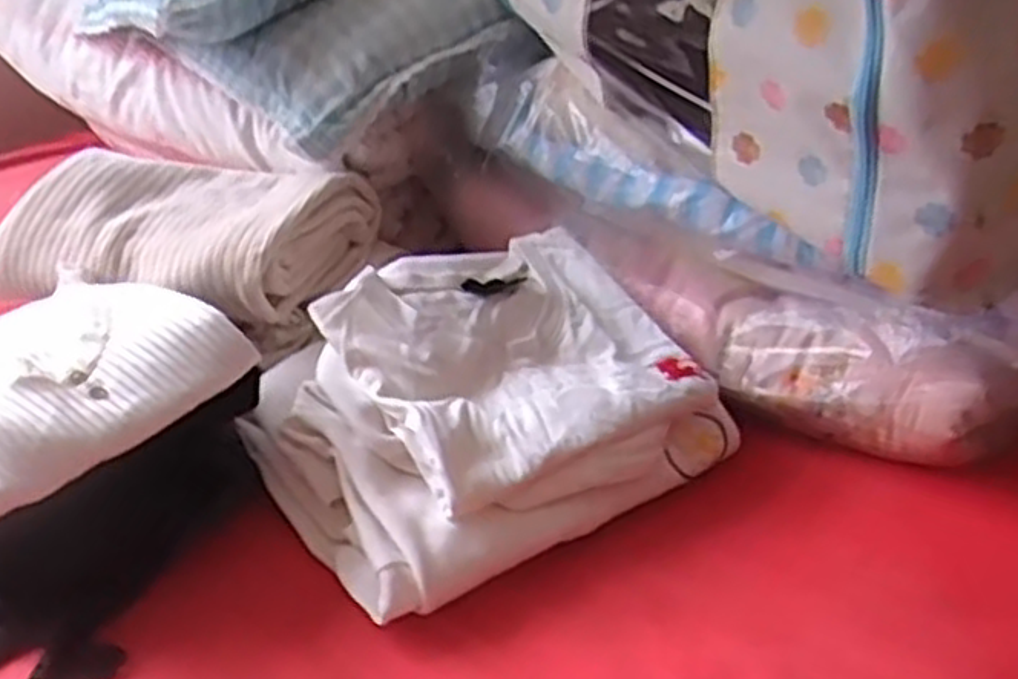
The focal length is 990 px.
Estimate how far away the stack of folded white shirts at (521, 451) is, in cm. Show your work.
Endpoints: (277, 504), (649, 315)
Real size ≈ 31.2 cm
Size in pixels = √((649 − 277)² + (504 − 315)²) = 417 px
Depth = focal length × real size / size in pixels = 990 × 31.2 / 417 = 74.1 cm
